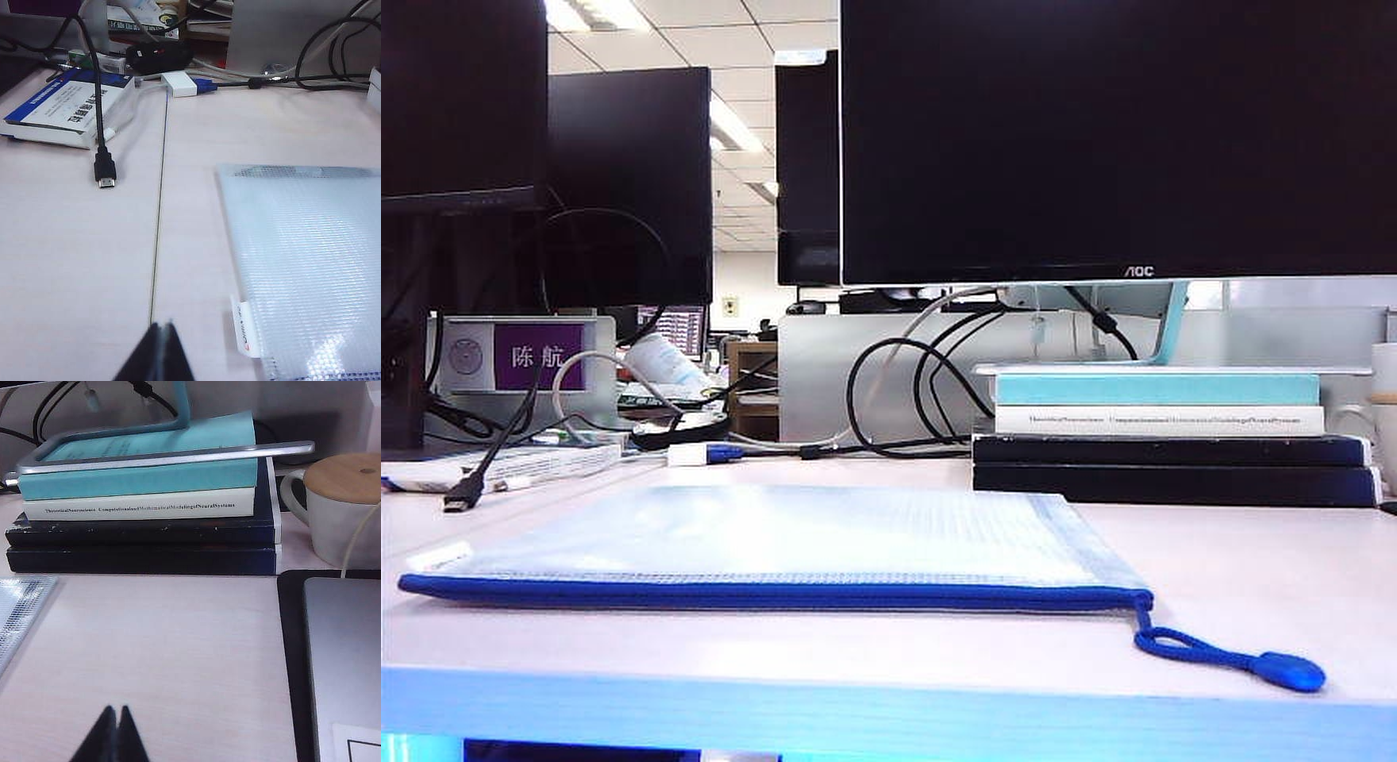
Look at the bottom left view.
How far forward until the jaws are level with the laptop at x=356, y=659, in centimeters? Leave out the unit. 10.5
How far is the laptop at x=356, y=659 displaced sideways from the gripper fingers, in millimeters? right 134
